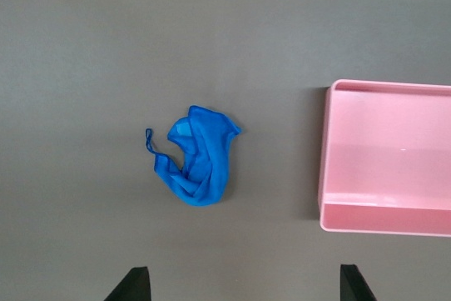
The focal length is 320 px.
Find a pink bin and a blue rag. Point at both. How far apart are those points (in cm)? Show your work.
Pink bin: at (428, 160), depth: about 59.3 cm
Blue rag: at (204, 133), depth: about 57.0 cm
Gap in the image plane: about 41.2 cm
Depth gap = 59.3 - 57.0 = 2.3 cm
Straight-line distance = sqrt(gap in the image plane^2 + depth gap^2) = sqrt(41.2^2 + 2.3^2) = 41.3 cm
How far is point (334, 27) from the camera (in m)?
0.56
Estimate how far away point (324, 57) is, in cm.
56.6
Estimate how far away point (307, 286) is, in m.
0.66
